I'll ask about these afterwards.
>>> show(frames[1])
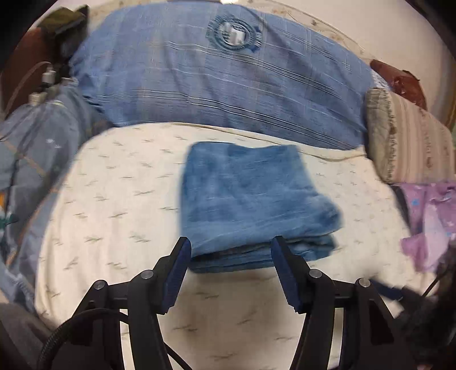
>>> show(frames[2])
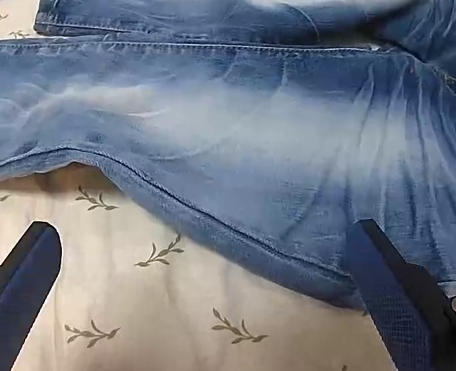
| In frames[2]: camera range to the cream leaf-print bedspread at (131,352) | 17 cm |
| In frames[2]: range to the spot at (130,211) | 21 cm |
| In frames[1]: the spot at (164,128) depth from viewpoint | 37 cm |
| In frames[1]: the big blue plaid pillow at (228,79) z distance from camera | 39 cm |
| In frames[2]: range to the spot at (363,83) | 29 cm |
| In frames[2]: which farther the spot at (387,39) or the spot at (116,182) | The spot at (387,39) |
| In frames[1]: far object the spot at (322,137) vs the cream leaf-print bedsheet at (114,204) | The spot at (322,137) |
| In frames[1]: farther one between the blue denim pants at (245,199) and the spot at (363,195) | The spot at (363,195) |
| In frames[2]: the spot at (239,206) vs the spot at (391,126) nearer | The spot at (239,206) |
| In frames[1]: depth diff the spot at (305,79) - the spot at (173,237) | 19 cm |
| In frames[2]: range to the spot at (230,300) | 19 cm |
